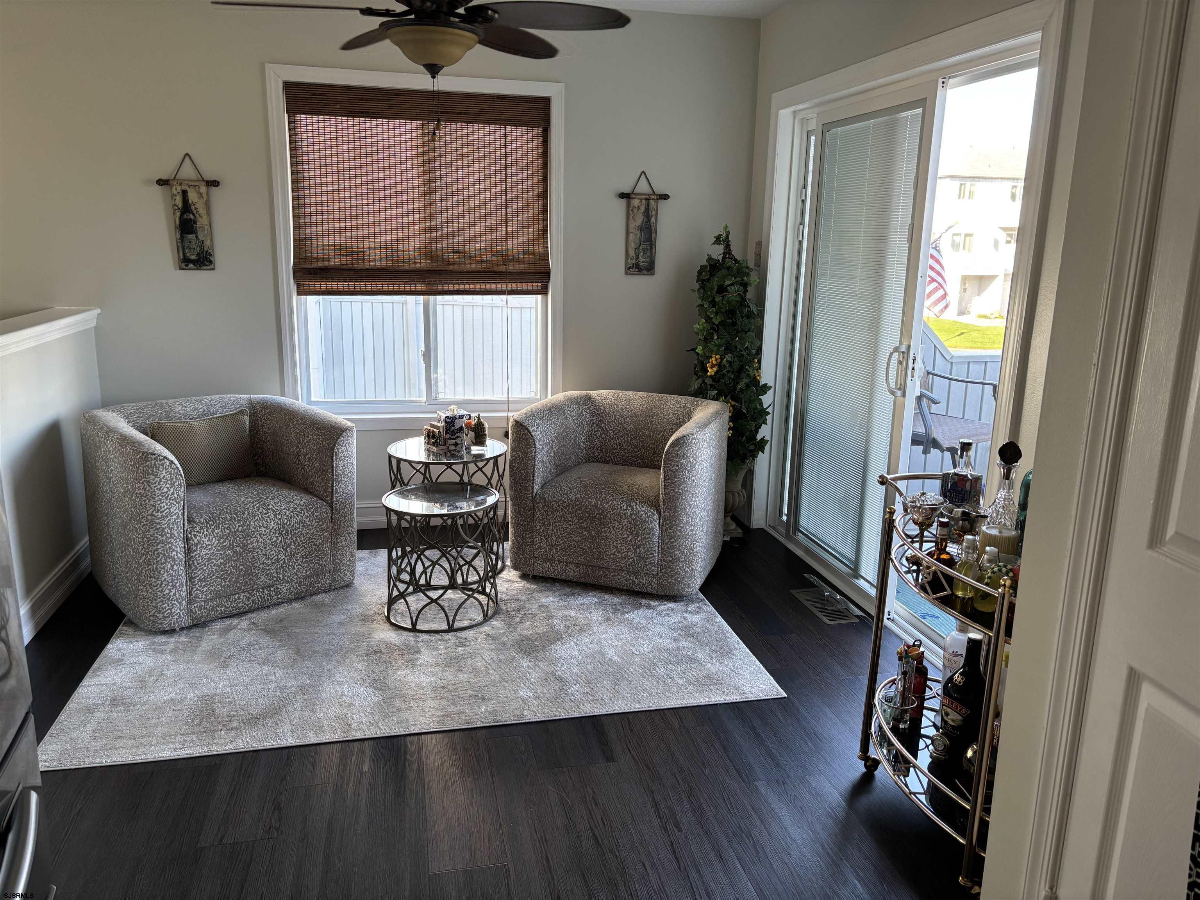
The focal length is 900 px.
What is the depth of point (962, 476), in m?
2.303
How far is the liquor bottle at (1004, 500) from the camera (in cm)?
230.5
